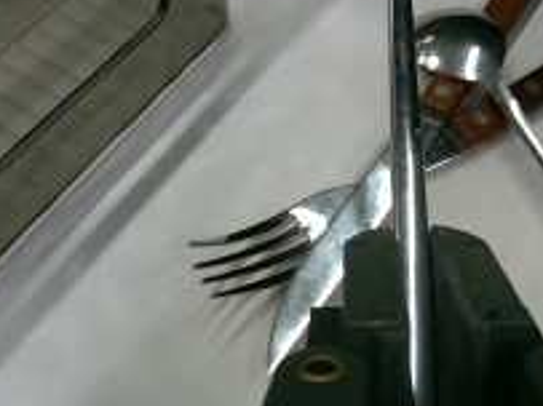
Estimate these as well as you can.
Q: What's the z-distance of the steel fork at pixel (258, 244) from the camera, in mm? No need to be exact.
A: 193 mm
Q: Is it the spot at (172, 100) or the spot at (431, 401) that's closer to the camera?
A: the spot at (431, 401)
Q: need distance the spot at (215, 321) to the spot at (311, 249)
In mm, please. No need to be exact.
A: 37 mm
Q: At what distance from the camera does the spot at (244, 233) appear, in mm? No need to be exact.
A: 194 mm
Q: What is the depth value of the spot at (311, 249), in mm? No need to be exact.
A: 185 mm
